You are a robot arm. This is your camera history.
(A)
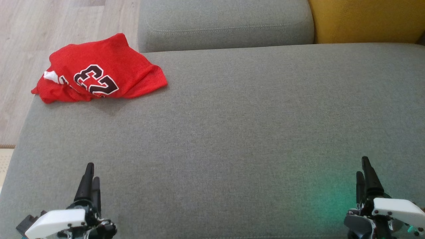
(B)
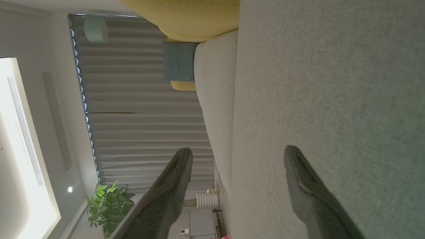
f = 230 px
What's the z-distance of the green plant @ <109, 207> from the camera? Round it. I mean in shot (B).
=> ~339 centimeters
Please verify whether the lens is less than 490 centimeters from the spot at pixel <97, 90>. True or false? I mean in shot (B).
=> true
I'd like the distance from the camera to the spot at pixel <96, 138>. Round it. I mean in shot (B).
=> ~403 centimeters
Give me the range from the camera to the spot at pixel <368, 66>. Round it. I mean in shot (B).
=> ~11 centimeters
